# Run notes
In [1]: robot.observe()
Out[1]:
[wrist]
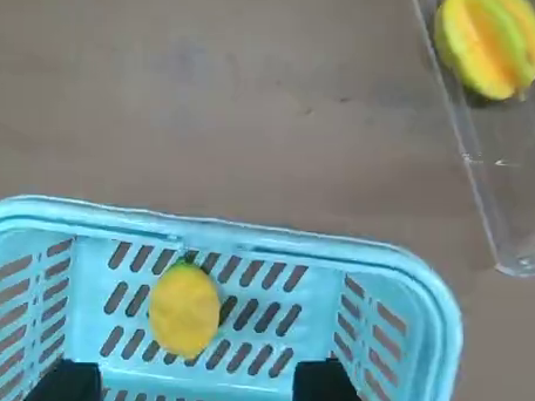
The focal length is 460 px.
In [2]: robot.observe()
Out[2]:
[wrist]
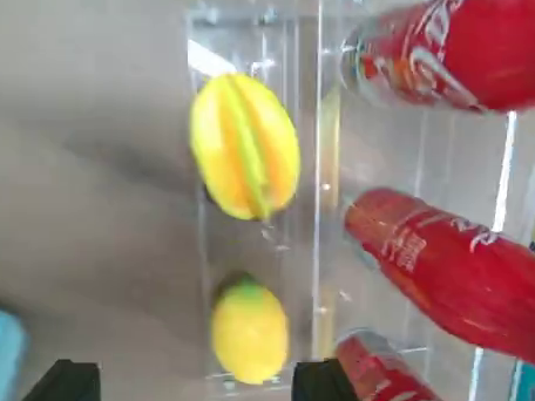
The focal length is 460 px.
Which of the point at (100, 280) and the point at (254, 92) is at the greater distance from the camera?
the point at (100, 280)
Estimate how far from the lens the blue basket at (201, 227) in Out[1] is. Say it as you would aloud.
twenty-six centimetres
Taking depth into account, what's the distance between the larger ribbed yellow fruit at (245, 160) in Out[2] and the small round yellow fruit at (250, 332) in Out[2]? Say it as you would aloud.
thirteen centimetres
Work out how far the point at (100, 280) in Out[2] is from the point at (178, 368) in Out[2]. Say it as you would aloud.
eleven centimetres
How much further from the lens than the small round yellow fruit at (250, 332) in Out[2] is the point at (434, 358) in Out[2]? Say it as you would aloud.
twelve centimetres
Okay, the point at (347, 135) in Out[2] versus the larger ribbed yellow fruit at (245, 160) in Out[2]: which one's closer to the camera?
the larger ribbed yellow fruit at (245, 160) in Out[2]
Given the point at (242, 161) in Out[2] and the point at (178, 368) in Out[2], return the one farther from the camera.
the point at (178, 368) in Out[2]
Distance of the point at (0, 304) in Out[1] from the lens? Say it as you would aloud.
thirty centimetres
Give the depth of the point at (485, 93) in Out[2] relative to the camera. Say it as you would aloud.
eighteen centimetres
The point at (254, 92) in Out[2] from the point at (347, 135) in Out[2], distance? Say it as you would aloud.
eleven centimetres
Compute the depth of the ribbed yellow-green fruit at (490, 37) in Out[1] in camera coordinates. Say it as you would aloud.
thirty-nine centimetres
